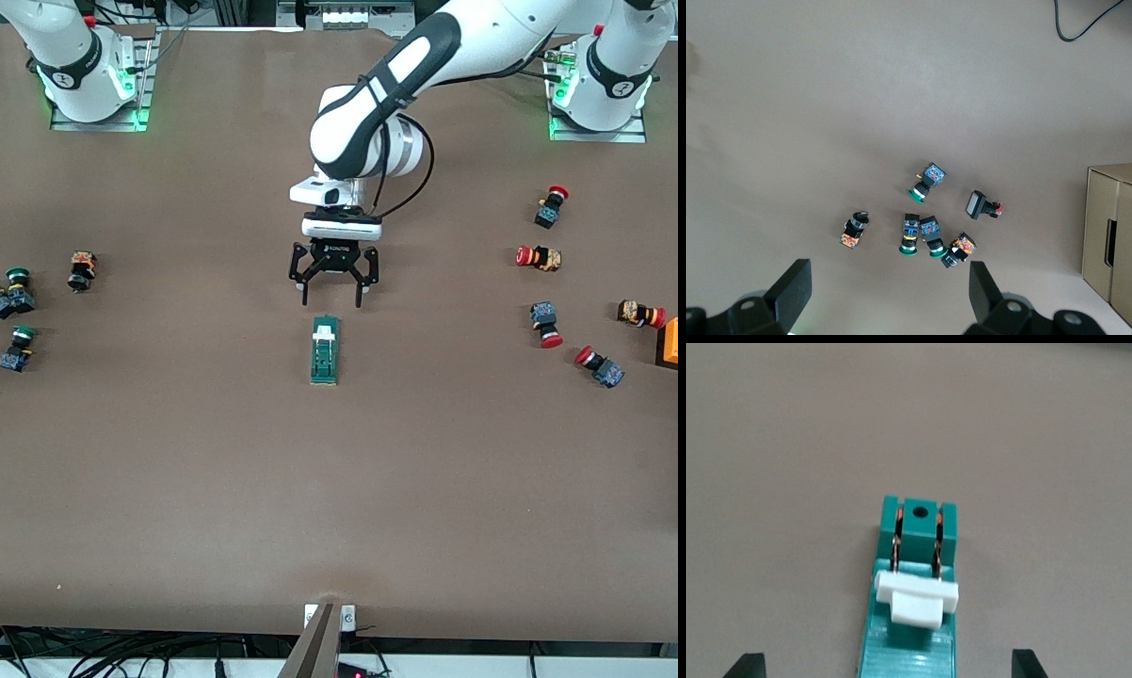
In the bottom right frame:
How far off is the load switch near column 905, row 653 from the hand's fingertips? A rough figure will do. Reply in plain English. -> Measured at the fingertips, my distance to the load switch near column 905, row 653 is 0.02m.
